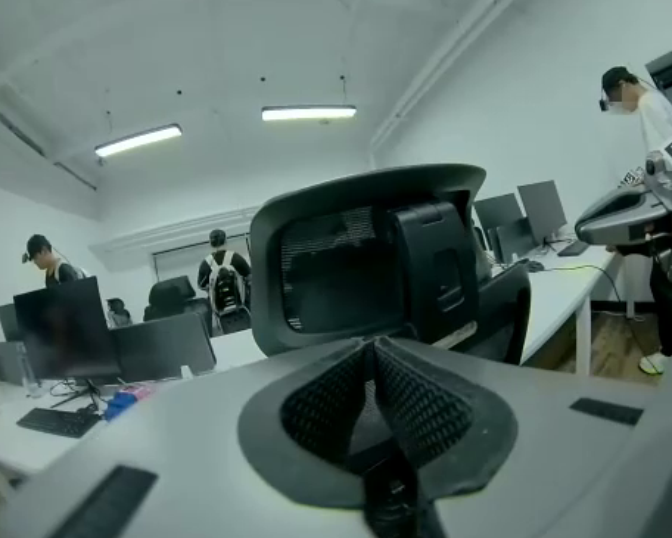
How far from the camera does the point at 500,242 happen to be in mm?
1113

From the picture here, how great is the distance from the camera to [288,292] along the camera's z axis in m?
0.242

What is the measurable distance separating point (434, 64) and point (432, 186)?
9.411ft

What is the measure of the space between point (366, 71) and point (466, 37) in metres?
1.461

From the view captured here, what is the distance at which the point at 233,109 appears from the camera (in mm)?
2623

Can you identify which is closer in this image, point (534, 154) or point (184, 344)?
point (184, 344)

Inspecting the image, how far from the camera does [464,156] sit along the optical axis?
2.147m

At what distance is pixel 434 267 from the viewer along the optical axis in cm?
15.9

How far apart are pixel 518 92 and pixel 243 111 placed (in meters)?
3.520

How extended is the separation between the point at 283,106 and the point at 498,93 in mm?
2417

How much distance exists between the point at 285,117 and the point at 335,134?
1722mm

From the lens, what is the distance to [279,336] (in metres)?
0.236

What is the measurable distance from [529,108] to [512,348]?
2.302 m

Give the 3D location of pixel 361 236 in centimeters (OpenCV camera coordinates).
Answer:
(2.4, -3.1, 20.8)

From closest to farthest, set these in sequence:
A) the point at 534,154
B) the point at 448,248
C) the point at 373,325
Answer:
the point at 448,248 < the point at 373,325 < the point at 534,154

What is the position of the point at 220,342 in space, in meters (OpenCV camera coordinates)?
(-0.666, 0.435, 1.243)

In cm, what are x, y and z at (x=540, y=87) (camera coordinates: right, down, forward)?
(175.7, -153.0, 103.4)

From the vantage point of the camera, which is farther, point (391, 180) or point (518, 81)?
point (518, 81)

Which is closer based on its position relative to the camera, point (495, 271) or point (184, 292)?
point (495, 271)

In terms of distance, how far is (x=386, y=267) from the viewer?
0.704ft

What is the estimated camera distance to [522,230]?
1147mm

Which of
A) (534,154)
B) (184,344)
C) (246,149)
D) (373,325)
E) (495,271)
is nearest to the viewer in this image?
(373,325)

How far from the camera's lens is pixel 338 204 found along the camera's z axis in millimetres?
174
